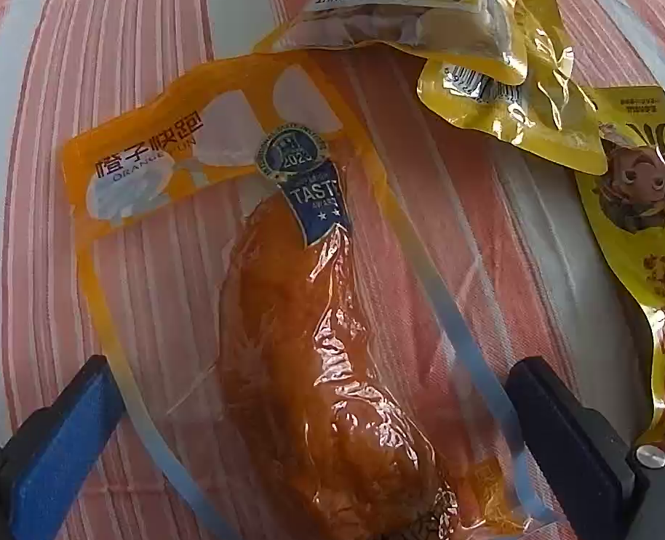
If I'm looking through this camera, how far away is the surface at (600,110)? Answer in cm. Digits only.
15
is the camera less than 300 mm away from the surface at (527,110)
yep
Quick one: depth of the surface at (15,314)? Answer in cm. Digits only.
12
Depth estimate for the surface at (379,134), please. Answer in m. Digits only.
0.14
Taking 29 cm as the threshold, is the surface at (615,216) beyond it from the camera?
nope
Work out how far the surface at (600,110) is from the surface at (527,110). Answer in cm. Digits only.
5
